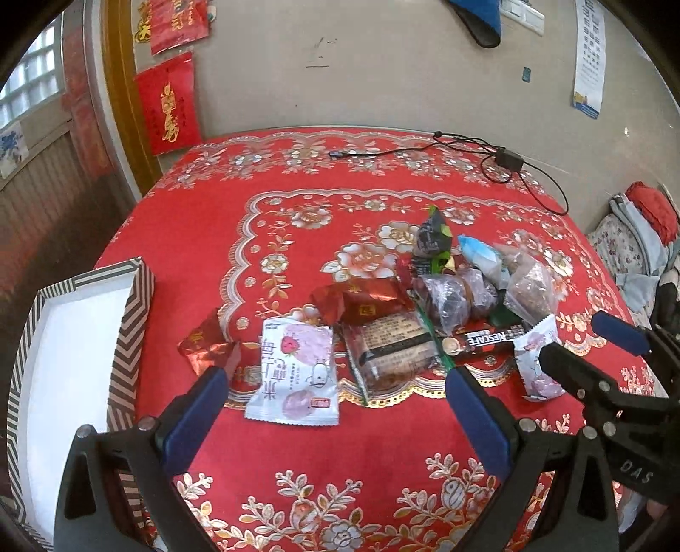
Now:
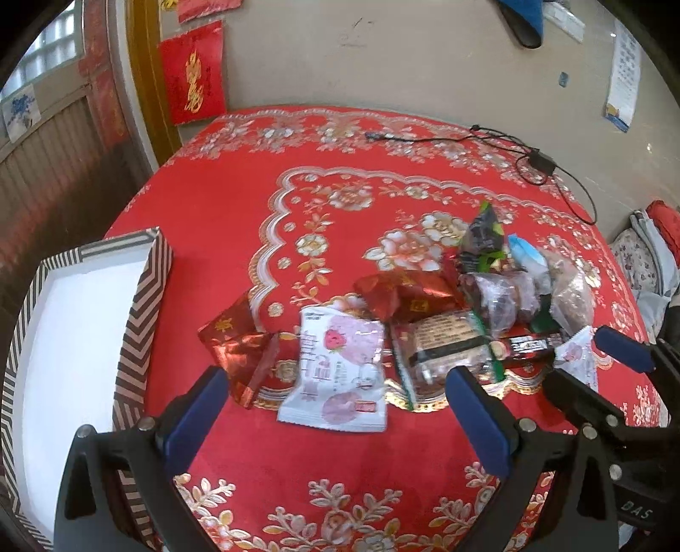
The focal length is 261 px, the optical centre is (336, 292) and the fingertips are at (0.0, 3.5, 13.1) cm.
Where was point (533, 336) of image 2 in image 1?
[491, 330]
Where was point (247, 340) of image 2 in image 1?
[214, 349]
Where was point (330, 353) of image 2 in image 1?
[286, 357]
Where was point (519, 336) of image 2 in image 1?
[476, 331]
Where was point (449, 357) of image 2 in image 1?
[395, 354]
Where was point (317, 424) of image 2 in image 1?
[278, 420]
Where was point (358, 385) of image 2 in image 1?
[311, 384]
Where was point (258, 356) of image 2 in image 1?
[223, 361]
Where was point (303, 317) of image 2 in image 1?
[263, 328]
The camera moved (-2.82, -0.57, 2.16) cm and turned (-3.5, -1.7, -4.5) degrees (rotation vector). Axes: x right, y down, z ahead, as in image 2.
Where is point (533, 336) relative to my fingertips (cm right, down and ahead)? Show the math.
Same point in image 1: (491, 330)
Lens distortion: too large to triangulate
Depth by eye: about 16.7 cm
Right of the camera: about 16.2 cm
Down from the camera: about 3.6 cm
From the fingertips = (right, down, depth) - fingertips = (16.2, 3.6, 16.7) - (0.0, 3.5, 13.1) = (16.2, 0.1, 3.6) cm
Would the fingertips close on that exact spot? no
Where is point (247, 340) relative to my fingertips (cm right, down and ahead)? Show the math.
Same point in image 1: (214, 349)
Lens distortion: too large to triangulate
Depth by eye: about 13.9 cm
Right of the camera: about -5.0 cm
Down from the camera: about 2.7 cm
From the fingertips = (right, down, depth) - fingertips = (-5.0, 2.7, 13.9) - (0.0, 3.5, 13.1) = (-5.0, -0.8, 0.8) cm
Would the fingertips close on that exact spot? maybe
